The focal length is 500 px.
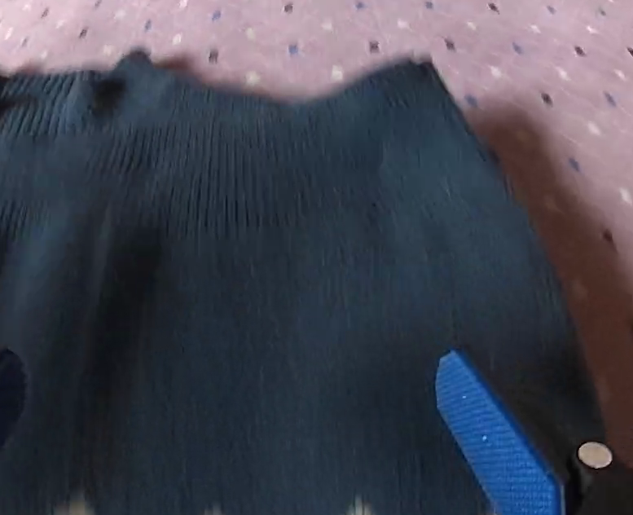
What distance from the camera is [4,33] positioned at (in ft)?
1.10

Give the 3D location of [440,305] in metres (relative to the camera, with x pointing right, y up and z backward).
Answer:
(0.043, -0.017, -0.170)

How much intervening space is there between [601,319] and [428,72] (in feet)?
0.47

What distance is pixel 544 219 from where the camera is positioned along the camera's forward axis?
239 mm

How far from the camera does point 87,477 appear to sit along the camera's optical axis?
149 millimetres

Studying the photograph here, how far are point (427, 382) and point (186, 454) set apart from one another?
8.2 cm

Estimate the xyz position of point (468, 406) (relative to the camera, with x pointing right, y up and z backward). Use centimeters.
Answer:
(3.6, -3.4, -10.9)

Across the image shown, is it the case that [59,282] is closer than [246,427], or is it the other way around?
[246,427]

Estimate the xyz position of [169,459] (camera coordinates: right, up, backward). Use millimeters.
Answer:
(-46, -69, -154)

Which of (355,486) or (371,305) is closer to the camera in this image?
(355,486)

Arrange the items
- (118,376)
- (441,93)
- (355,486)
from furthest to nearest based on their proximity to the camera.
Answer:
1. (441,93)
2. (118,376)
3. (355,486)

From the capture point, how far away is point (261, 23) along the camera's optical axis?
320 millimetres

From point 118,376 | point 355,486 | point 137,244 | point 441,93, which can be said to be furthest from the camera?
point 441,93

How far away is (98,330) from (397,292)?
109 mm

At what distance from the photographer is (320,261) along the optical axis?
18.7 cm

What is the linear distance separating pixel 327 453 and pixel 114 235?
0.399 feet

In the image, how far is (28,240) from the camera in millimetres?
192

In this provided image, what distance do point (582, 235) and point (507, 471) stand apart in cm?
18.3

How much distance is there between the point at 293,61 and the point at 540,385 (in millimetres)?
236

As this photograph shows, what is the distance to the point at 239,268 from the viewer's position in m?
0.19

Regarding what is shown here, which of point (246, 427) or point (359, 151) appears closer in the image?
point (246, 427)

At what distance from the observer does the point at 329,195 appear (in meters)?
0.20

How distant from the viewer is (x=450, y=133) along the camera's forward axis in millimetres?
207
